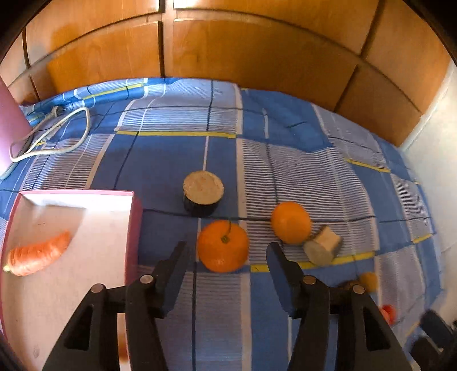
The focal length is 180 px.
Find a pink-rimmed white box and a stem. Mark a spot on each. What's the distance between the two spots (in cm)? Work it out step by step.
Pink-rimmed white box: at (129, 228), depth ≈ 11.1 cm
Stem: at (224, 238), depth ≈ 11.8 cm
Offset across the image ≈ 6.8 cm
Depth offset = 11.8 - 11.1 = 0.7 cm
Distance = √(offset across the image² + depth offset²) = √(6.8² + 0.7²) = 6.8 cm
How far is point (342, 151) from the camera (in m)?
0.237
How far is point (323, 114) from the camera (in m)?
0.270
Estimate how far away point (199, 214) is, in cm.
15.1
